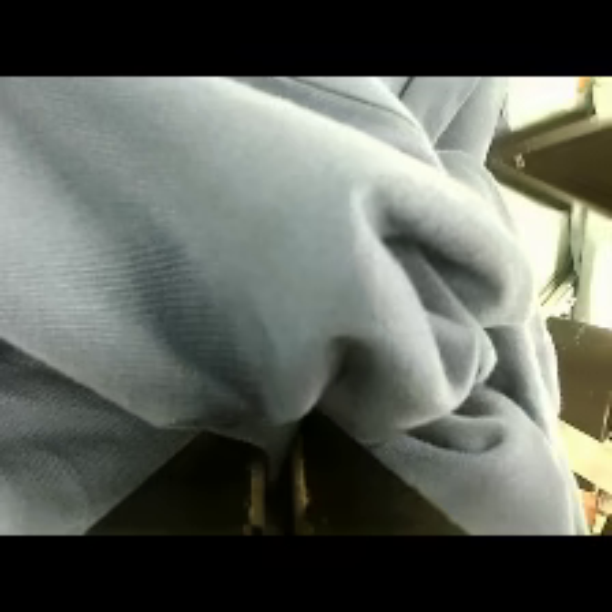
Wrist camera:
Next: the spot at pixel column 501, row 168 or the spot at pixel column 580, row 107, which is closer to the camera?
The spot at pixel column 501, row 168
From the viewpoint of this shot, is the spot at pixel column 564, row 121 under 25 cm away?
Nope
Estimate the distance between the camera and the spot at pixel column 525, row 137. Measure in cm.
47.7 cm
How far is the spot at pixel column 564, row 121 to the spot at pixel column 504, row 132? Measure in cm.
10.0 cm
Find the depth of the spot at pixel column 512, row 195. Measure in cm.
48.9 cm
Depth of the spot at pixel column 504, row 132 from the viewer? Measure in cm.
44.9 cm
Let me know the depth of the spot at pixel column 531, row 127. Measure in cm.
47.9 cm
